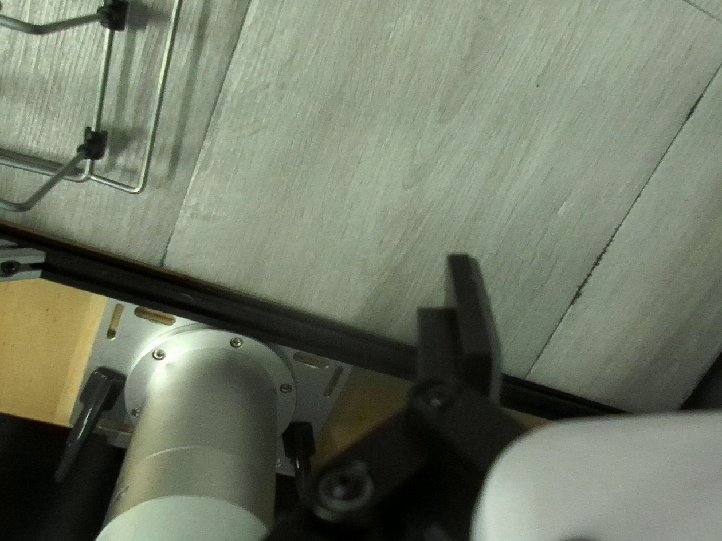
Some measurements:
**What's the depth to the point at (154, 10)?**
0.371 meters.

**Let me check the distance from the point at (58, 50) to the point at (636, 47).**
0.363 meters.

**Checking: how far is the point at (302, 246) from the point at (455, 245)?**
0.112 meters.

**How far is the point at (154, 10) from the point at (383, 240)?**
0.204 meters.

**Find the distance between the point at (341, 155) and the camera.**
0.420 meters.

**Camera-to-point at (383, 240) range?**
0.451 meters.

